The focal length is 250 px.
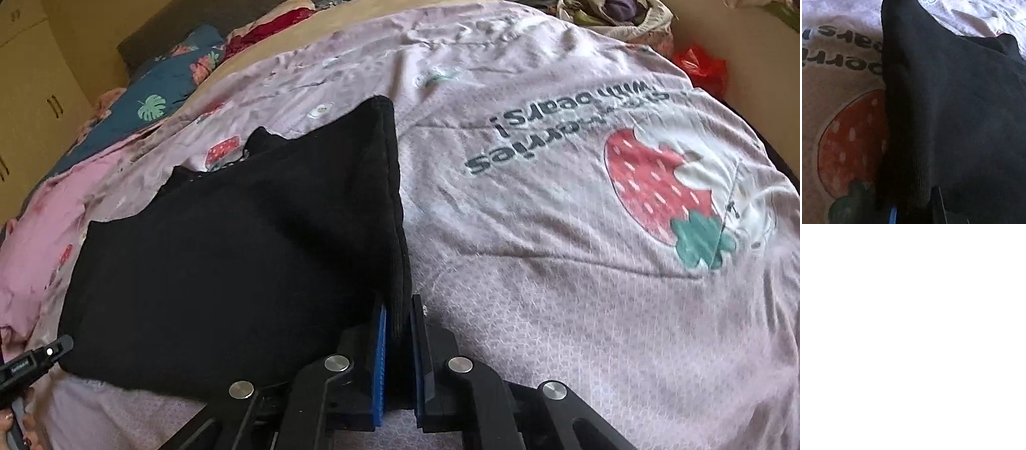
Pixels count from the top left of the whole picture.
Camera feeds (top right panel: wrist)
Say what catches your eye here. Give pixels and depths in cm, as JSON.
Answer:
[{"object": "black knit garment", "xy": [1014, 137], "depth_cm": 17.6}]

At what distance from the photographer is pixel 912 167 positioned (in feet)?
0.41

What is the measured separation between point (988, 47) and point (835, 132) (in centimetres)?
19.9

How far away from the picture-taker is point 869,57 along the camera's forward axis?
210 millimetres

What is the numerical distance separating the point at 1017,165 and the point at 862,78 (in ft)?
0.43

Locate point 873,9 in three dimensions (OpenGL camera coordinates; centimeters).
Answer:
(-4.3, 11.3, -25.3)

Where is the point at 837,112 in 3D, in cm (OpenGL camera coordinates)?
(-5.1, 0.0, -16.2)

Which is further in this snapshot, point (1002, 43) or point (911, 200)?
point (1002, 43)

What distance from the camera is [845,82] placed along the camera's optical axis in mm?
181

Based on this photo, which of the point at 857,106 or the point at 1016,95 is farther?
the point at 1016,95

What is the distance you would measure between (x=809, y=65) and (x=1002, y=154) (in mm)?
156

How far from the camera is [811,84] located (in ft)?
0.55

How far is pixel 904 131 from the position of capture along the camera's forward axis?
13.7 centimetres

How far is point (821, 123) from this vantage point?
0.501 feet

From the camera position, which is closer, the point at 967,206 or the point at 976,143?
the point at 967,206

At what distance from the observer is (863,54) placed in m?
0.21

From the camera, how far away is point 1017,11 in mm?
512

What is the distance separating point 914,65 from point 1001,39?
172mm
